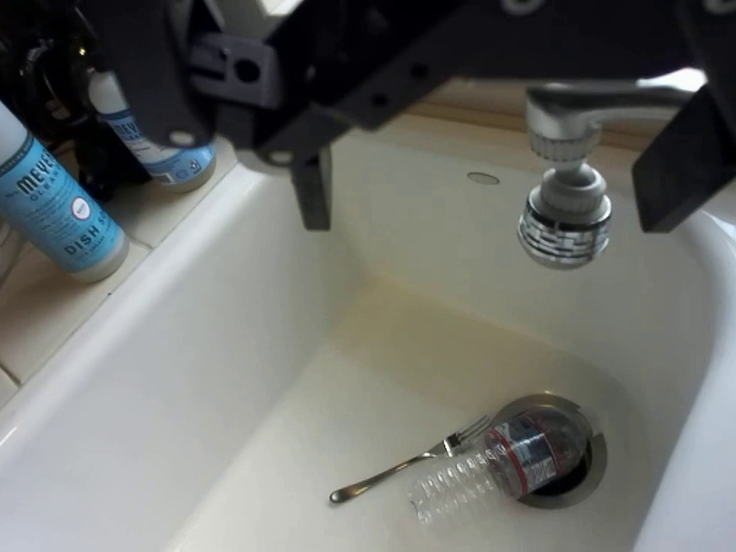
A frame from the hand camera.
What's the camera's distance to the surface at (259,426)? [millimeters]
352

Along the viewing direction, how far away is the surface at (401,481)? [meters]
0.31

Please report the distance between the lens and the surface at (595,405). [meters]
0.32

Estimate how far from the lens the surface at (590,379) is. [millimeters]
327

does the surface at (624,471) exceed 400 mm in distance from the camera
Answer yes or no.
no

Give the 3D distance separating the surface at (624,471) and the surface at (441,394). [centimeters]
11

